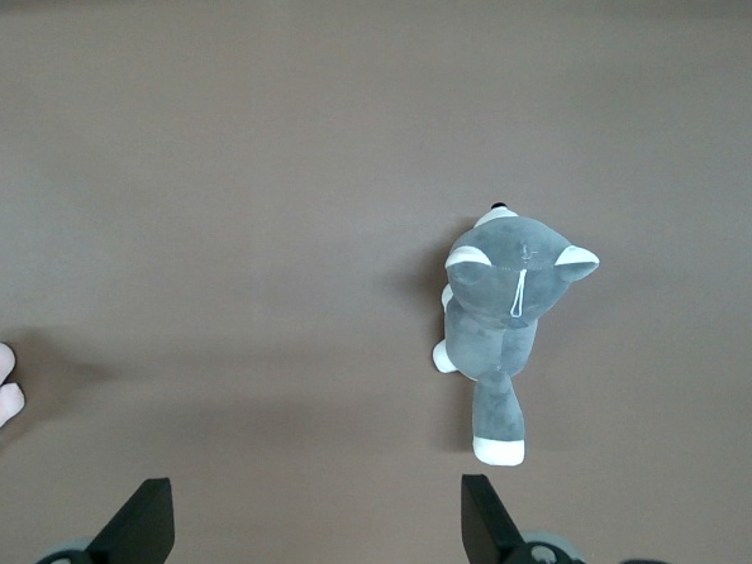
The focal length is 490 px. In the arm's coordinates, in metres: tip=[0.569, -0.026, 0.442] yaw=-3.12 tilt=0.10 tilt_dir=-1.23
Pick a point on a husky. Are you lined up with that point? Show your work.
Husky: at (507, 324)
Going straight down, the gripper lands at: (349, 344)
Error right in the image ≈ 0.161 m
Error up in the image ≈ 0.031 m
Image right, in the arm's axes = (cos(yaw), sin(yaw)) = (cos(-3.12), sin(-3.12)) = (-1.000, -0.022)
Image up, in the arm's axes = (-sin(yaw), cos(yaw)) = (0.022, -1.000)
Move = error right × image right + error up × image up = 0.161 × (-1.000, -0.022) + 0.031 × (0.022, -1.000) = (-0.160, -0.035) m
Target = tip + move = (0.569, -0.026) + (-0.160, -0.035) = (0.409, -0.061) m
Length of the move = √((-0.160)² + (-0.035)²) = 0.164 m
Lined up (within 0.02 m)? 0.164 ≥ 0.02, so no
